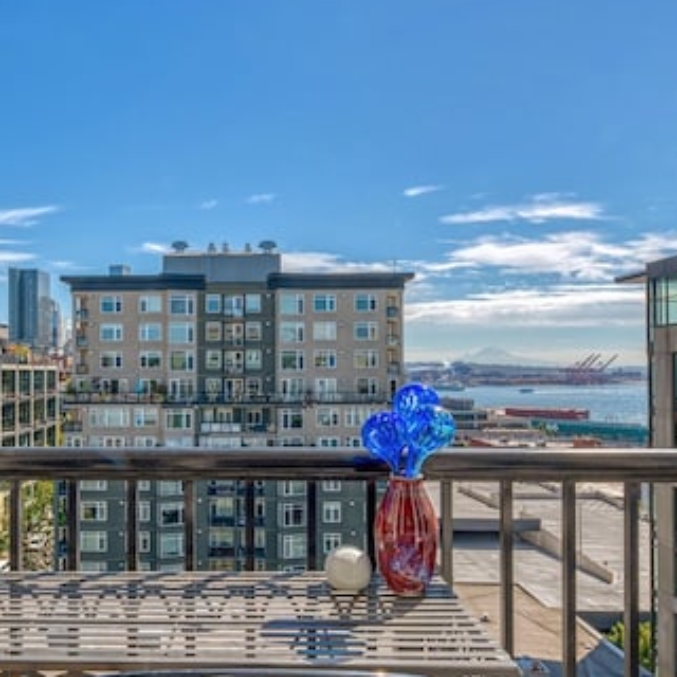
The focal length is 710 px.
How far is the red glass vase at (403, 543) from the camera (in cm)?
141.0
